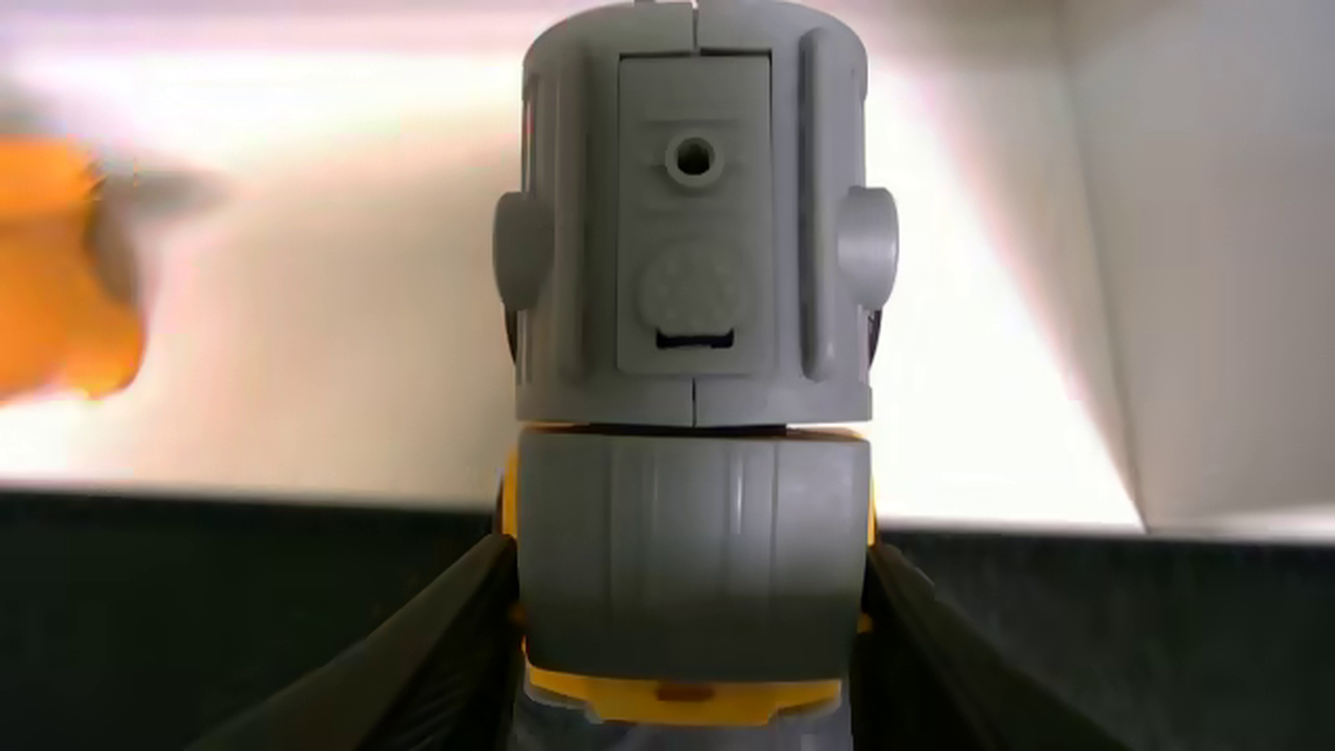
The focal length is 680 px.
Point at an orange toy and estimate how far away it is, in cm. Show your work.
Pixel: (71, 332)
Endpoints: (71, 147), (71, 389)
Size in the image = 389 - 147 = 242 px
Real size ≈ 6.2 cm
Distance = focal length * real size / size in the image = 680 * 6.2 / 242 = 17.4 cm
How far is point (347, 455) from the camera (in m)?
0.171
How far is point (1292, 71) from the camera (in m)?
0.129
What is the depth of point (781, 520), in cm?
7.5
